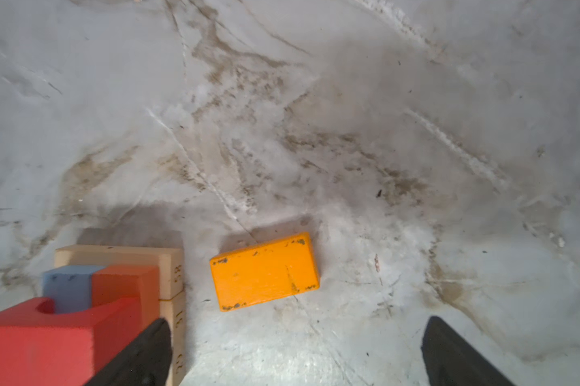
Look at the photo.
In standard image coordinates, where y grows downward, which of the orange block @ (264, 270) or the red block @ (33, 349) has the larger y value?
A. the red block
B. the orange block
Answer: A. the red block
If this photo were flipped top-to-bottom, would the red block @ (33, 349) be to the left or right of the orange block @ (264, 270)?
A. left
B. right
Answer: A. left
If someone wants the gripper to touch the red block @ (33, 349), which way, left or right, should they move it in the camera's view?
A. right
B. left
Answer: B. left
